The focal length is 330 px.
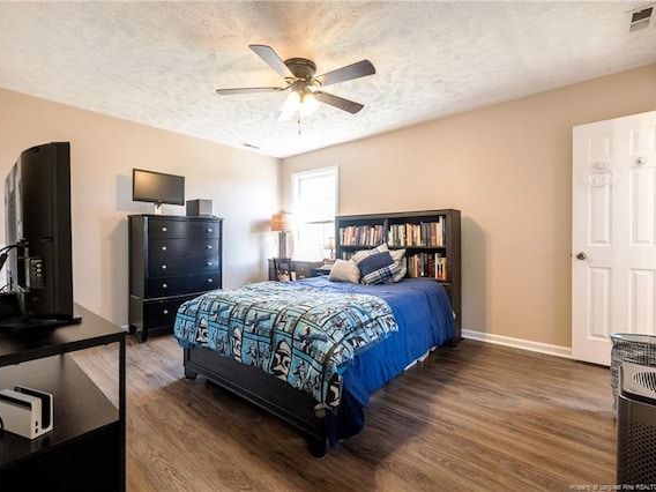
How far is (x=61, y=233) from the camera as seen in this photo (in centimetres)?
114

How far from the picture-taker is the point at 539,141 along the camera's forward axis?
3.20m

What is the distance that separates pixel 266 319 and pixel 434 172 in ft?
9.33

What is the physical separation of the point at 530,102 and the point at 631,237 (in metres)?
1.54

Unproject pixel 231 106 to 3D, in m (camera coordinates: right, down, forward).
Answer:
(-1.01, -1.46, 3.39)

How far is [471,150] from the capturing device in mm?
3609

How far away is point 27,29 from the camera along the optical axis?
84.8 inches

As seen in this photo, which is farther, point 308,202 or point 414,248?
point 308,202

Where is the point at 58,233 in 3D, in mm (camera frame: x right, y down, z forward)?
(-951, -43, 1137)

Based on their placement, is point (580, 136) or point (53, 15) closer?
point (53, 15)

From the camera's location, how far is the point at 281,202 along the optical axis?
18.4 feet

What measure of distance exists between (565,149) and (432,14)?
195cm

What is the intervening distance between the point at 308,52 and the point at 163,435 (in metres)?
2.70

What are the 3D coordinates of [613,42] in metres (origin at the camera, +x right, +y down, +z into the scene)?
(2.08, -1.48, 2.39)

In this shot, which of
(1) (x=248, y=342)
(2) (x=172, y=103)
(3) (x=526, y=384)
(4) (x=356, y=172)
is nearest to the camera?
(1) (x=248, y=342)

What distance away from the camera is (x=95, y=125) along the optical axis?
355 centimetres

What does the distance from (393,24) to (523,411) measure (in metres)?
2.64

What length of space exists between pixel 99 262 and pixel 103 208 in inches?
24.1

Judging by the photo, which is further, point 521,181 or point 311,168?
point 311,168

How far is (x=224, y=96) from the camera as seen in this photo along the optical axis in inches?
125

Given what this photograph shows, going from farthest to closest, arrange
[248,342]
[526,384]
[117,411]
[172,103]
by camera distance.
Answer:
[172,103] > [526,384] > [248,342] > [117,411]

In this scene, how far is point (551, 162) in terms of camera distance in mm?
3142

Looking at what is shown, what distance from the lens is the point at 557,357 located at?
303 cm
